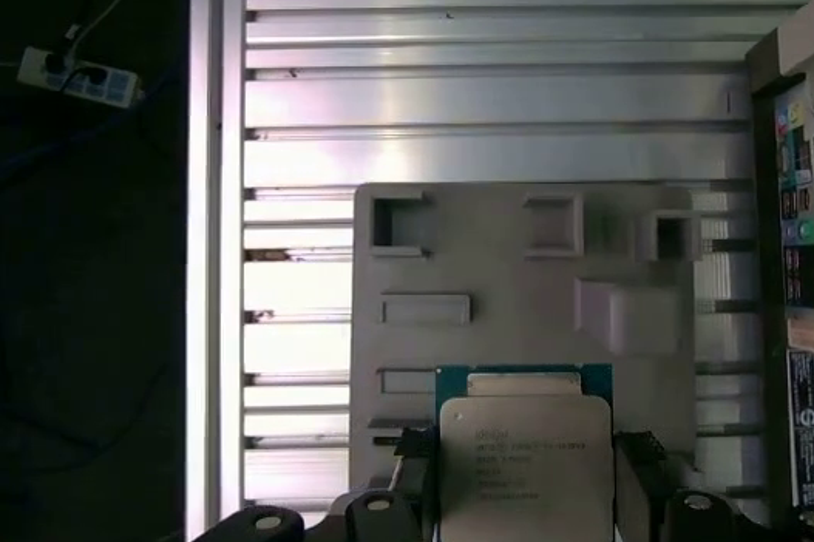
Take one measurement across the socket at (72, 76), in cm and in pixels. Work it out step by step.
Actual size ≈ 24.3 cm
Endpoints: (22, 64), (140, 93)
Apparent size = sqrt((140 - 22)^2 + (93 - 64)^2) = 122 px
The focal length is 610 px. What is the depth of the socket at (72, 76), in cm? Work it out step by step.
Distance from the camera = focal length * actual size / apparent size = 610 * 24.3 / 122 = 121.5 cm
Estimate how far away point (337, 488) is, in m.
0.385
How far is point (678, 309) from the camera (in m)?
0.252
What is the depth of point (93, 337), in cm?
118.6
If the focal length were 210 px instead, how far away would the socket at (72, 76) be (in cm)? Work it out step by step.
Distance from the camera = focal length * actual size / apparent size = 210 * 24.3 / 122 = 41.8 cm
